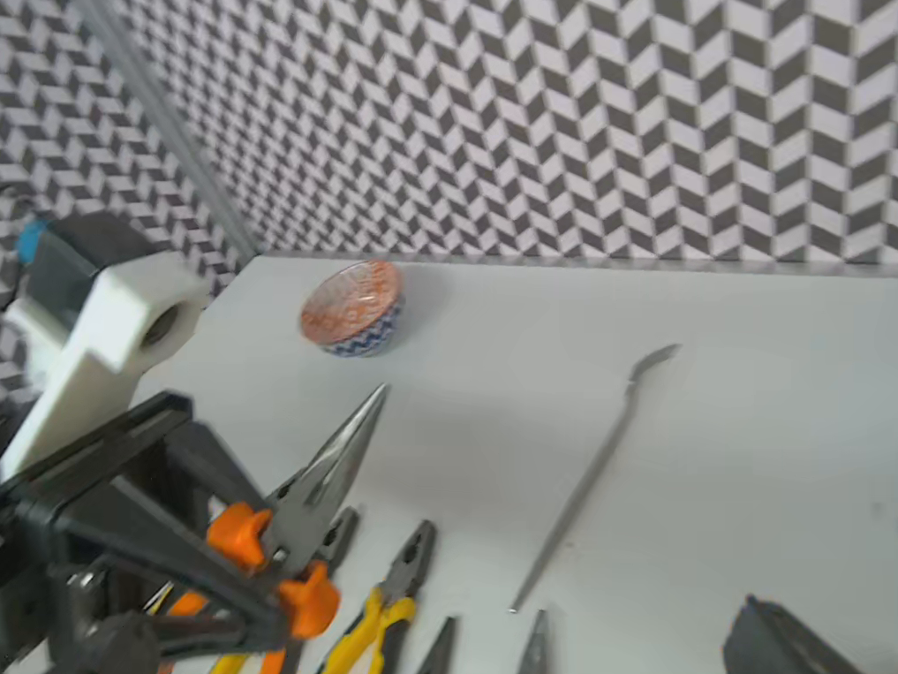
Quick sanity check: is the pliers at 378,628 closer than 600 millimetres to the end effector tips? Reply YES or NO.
YES
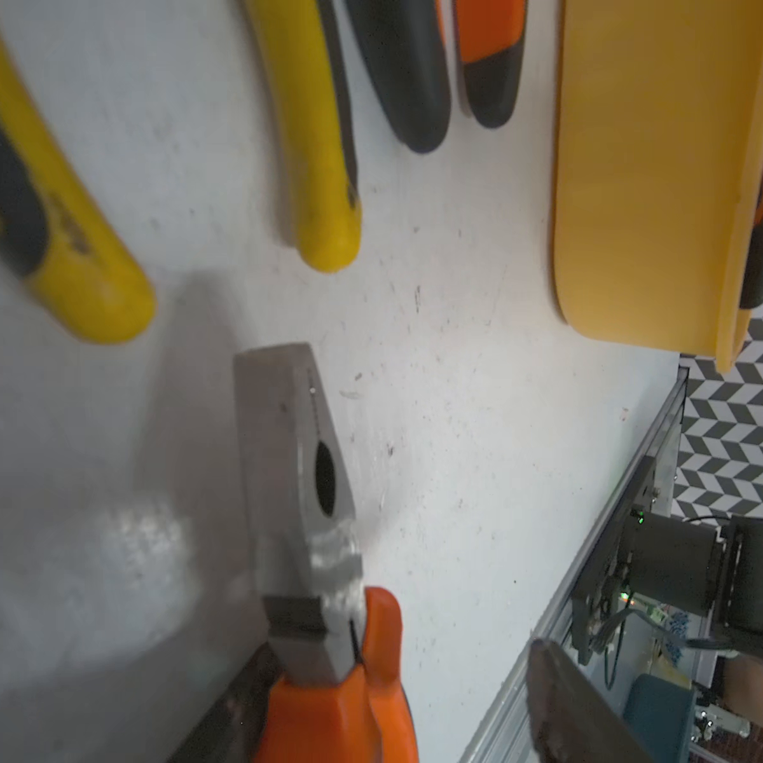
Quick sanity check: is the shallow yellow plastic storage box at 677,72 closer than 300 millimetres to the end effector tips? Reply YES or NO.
YES
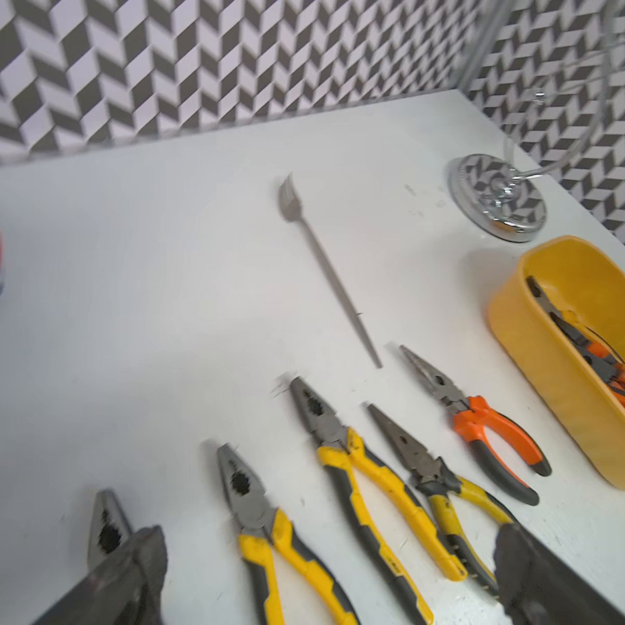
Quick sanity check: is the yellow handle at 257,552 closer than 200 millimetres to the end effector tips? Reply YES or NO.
YES
